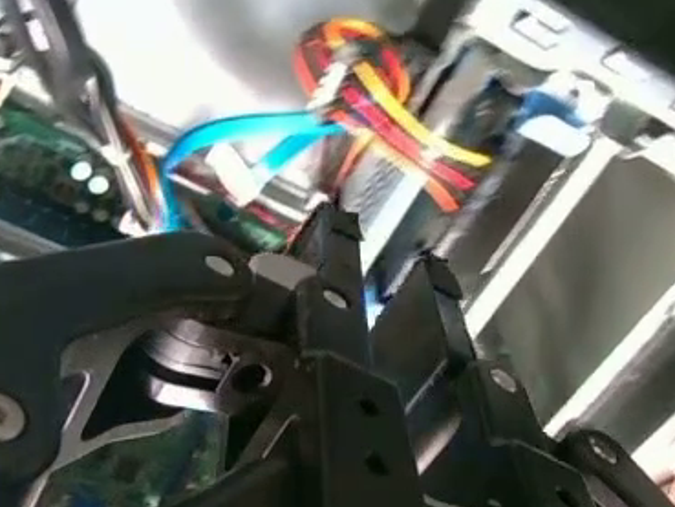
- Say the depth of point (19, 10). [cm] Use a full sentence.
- The distance between the lens and point (19, 10) is 21.4 cm.
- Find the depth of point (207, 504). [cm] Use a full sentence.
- Looking through the camera, point (207, 504) is about 7.3 cm away.
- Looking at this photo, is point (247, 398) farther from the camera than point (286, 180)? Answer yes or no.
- no
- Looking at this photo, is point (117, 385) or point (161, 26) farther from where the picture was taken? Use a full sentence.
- Of the two, point (117, 385) and point (161, 26), the farther is point (161, 26).
